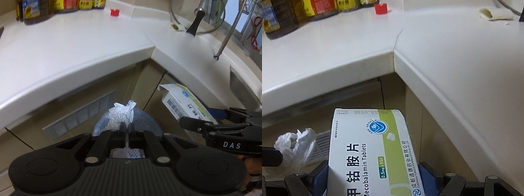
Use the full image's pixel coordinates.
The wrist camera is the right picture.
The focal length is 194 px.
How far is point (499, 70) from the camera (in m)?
0.21
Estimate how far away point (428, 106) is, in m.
0.22
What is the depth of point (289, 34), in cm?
48.8
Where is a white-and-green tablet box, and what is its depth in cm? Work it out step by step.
Pixel: (372, 160)
Edge pixels: (329, 163), (417, 164)
Apparent span = sqrt((417 - 329)**2 + (164 - 163)**2) = 88 px
Actual span ~ 6.2 cm
Distance = focal length * actual span / apparent span = 194 * 6.2 / 88 = 13.7 cm
